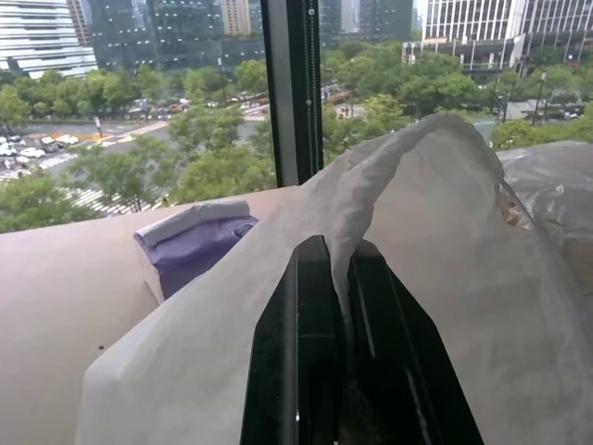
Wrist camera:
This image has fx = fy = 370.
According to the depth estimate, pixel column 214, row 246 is 13.1 in from the camera.
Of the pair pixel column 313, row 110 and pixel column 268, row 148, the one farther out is pixel column 268, row 148.
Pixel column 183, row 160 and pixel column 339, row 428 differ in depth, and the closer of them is pixel column 339, row 428.
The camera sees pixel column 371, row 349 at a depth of 2.4 in.
